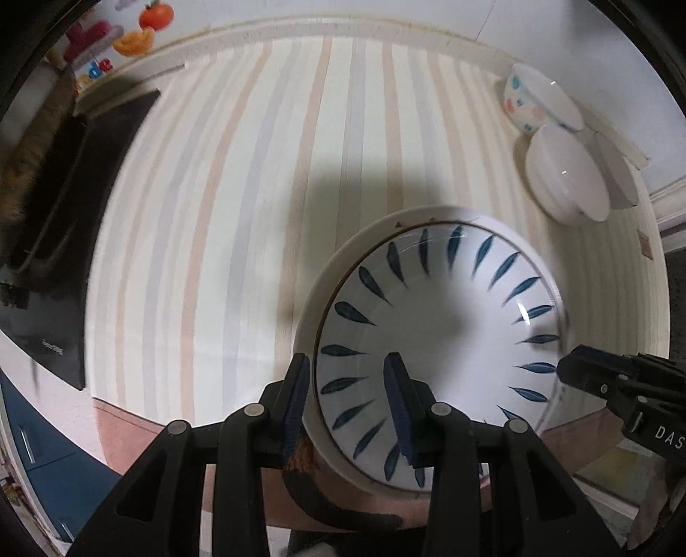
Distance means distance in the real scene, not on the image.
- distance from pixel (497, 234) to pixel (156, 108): 40.2 cm.
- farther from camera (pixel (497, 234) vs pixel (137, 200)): Pixel (137, 200).
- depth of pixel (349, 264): 14.1 cm.
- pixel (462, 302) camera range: 17.2 cm.
